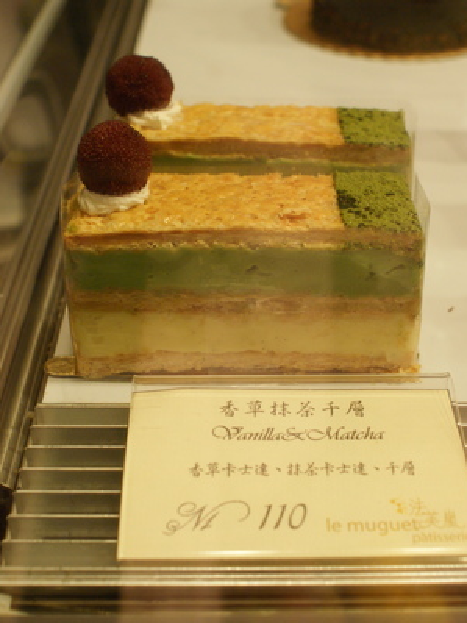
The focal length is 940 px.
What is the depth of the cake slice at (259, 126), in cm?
33.3
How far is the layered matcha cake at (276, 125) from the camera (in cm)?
33.3
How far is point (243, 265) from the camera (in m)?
0.27
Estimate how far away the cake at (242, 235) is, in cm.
29.0
